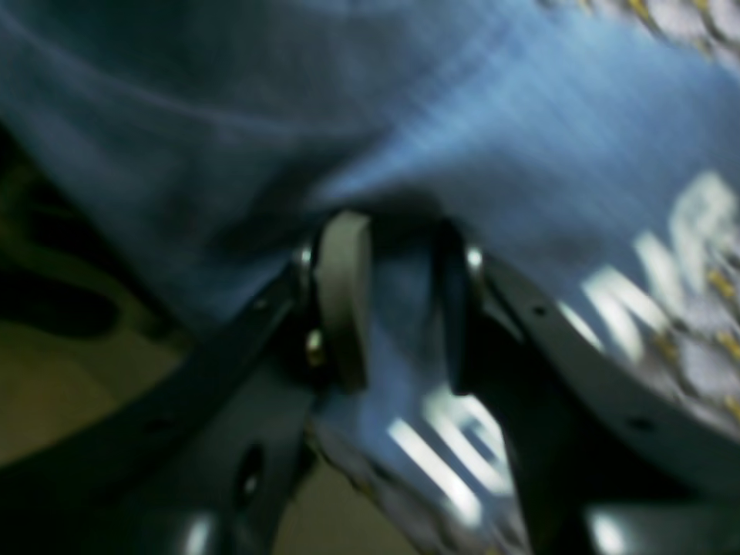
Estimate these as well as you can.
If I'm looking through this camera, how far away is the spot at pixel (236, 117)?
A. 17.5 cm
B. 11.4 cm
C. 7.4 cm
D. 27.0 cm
B.
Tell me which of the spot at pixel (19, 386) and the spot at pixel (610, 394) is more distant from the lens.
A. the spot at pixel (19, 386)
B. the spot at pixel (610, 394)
A.
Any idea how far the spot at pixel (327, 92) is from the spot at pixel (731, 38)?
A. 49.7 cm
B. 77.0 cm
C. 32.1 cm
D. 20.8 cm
D.
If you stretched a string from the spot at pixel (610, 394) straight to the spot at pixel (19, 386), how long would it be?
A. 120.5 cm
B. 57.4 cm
A.
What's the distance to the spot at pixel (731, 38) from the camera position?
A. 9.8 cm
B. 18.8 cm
B.
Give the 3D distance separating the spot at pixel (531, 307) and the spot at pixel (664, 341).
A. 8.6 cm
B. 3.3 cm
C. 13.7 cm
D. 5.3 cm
C.
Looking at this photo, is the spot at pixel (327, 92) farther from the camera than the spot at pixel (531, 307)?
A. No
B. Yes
B.
